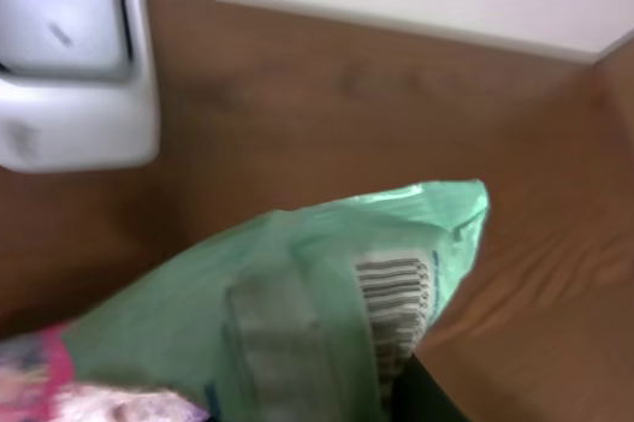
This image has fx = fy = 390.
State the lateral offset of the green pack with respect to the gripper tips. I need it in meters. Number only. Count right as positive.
-0.009
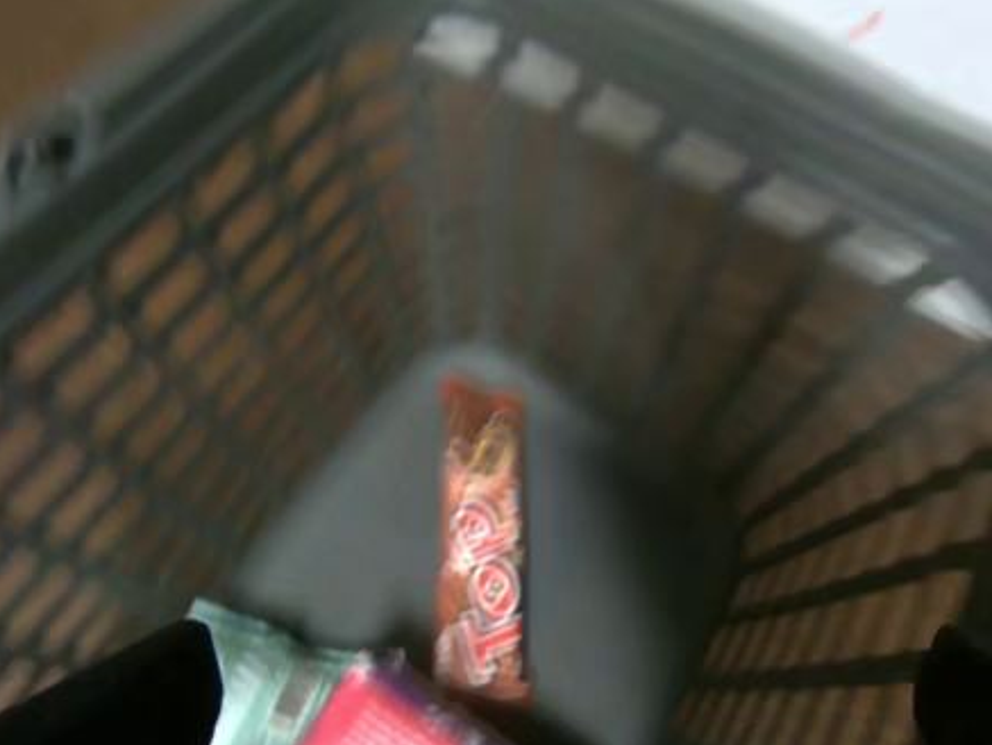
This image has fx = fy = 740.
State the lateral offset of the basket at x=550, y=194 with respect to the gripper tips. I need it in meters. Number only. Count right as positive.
-0.005
